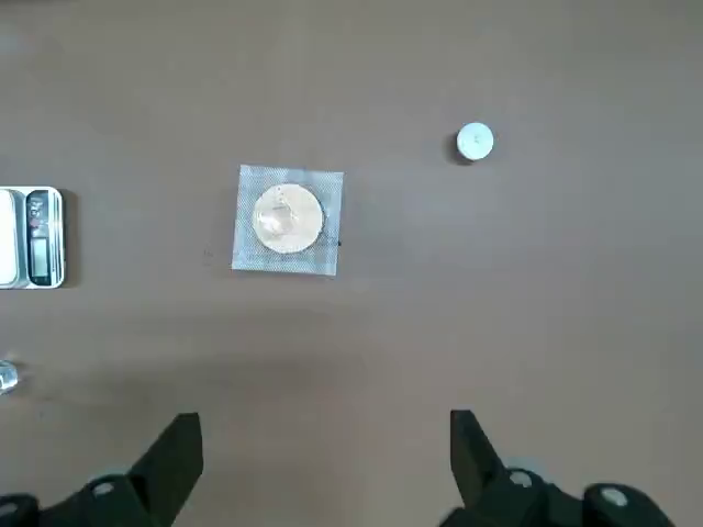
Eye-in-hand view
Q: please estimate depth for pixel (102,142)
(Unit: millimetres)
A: around 634 millimetres
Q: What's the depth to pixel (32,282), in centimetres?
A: around 62.1 centimetres
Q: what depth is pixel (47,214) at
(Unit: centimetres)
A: around 61.8 centimetres
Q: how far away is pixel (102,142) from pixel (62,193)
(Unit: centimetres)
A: around 9.9 centimetres
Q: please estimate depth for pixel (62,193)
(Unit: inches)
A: around 25.0 inches
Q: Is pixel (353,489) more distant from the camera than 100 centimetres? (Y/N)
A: N
